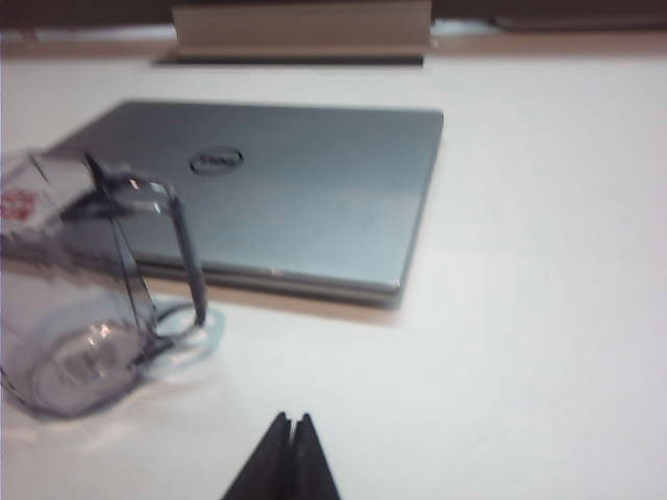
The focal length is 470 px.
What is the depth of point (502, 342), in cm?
23.3
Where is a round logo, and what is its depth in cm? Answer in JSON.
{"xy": [221, 160], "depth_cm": 36.3}
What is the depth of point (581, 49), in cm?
56.6
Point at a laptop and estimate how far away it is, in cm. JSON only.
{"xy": [302, 198], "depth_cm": 31.3}
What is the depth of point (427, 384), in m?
0.217
